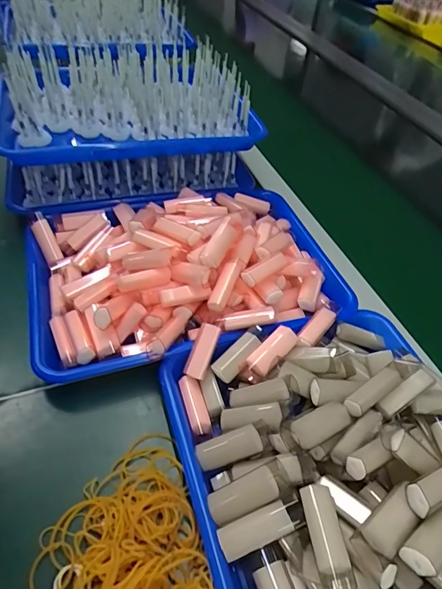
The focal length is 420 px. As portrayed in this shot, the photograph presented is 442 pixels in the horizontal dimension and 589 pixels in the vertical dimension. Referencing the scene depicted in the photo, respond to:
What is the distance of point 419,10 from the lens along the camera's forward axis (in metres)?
1.257

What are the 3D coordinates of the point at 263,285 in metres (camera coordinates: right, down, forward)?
(0.045, -0.010, 0.442)

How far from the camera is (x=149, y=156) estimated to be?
52.6cm

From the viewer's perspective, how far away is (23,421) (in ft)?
1.219

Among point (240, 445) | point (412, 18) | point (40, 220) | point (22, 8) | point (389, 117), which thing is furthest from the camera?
point (389, 117)

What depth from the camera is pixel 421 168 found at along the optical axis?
78.08 inches

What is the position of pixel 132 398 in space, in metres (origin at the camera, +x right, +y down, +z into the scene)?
(-0.085, 0.100, 0.400)

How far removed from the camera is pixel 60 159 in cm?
48.8

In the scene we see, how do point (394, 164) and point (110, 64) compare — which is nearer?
point (110, 64)

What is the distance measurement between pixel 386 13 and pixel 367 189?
3.171 feet

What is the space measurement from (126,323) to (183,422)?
0.114 m

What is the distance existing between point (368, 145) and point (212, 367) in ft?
6.344

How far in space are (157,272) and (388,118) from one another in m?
1.840

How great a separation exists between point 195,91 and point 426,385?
1.604 ft

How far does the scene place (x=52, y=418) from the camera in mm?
376

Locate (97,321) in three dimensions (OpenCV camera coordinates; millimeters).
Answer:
(-111, 24, 378)

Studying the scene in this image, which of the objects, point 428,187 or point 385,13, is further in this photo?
point 428,187

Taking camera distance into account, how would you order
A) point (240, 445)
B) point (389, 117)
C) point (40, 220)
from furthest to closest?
point (389, 117), point (40, 220), point (240, 445)

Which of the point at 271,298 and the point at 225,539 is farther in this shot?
the point at 271,298

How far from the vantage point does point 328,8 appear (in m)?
1.629

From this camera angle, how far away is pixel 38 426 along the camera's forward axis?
1.220ft

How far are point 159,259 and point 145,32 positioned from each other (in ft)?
1.843

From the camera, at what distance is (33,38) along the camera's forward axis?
2.252 ft
